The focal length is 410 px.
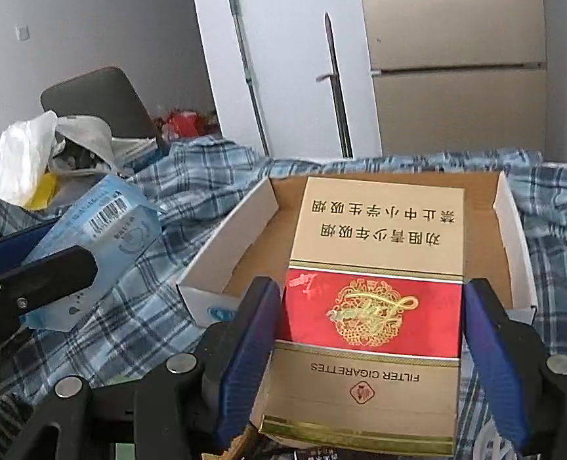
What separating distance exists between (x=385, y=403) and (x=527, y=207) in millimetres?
311

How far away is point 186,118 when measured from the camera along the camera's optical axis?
9.834 ft

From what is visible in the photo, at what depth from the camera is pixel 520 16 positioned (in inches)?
32.57

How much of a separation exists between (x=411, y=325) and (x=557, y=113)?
173.4cm

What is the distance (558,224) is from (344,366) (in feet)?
0.983

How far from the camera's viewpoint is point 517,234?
25.3 centimetres

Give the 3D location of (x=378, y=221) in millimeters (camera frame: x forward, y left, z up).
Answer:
(125, -30, 2)

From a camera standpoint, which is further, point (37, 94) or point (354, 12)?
point (37, 94)

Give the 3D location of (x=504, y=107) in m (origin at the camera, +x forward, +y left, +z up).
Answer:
(0.986, -0.625, 0.345)

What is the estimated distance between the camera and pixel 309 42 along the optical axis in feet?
5.257

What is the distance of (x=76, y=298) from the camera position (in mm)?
177

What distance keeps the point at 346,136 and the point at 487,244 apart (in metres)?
1.189

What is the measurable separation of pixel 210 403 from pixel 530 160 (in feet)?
1.547

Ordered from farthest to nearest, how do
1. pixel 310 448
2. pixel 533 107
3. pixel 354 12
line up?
pixel 354 12
pixel 533 107
pixel 310 448

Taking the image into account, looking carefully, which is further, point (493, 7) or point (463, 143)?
point (463, 143)

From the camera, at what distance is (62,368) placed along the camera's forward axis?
0.278 metres

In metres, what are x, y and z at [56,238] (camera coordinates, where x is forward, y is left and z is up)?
(0.174, 0.111, -0.007)

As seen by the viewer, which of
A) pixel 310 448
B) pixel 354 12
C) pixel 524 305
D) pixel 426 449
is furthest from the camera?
pixel 354 12

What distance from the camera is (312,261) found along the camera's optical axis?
0.410ft

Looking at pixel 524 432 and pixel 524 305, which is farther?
pixel 524 305

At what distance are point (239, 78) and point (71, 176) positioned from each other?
144.3cm

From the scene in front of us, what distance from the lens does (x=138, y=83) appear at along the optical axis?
3015 millimetres

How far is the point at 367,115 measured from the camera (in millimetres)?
1686
